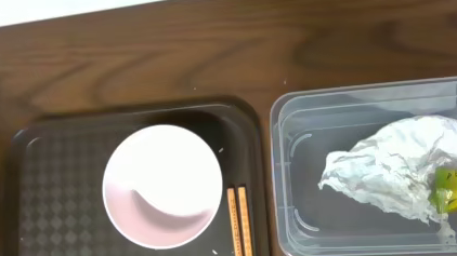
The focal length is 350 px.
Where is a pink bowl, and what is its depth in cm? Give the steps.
Location: (162, 173)
Edges: (118, 230), (205, 144)
Apparent span = √((205 − 118)² + (230 − 144)²) = 122 px
Actual span ≈ 12.1 cm
Depth = focal length × actual span ÷ apparent span = 350 × 12.1 ÷ 122 = 34.7 cm
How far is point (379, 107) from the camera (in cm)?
34.7
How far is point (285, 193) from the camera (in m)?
0.36
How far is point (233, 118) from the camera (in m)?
0.39
